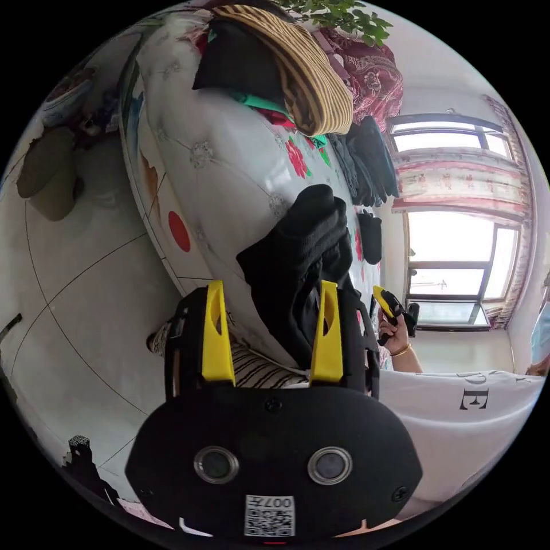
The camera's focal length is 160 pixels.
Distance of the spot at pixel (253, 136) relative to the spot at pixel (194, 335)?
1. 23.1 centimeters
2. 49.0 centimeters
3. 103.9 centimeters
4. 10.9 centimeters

1.

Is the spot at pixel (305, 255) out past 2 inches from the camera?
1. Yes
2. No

1.

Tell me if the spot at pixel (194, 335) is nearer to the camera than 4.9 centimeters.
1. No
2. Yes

1.

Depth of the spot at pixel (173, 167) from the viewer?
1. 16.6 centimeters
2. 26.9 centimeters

1.

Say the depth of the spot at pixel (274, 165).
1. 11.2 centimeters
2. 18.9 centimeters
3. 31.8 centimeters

2.

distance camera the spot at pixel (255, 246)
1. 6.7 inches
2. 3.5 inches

1.

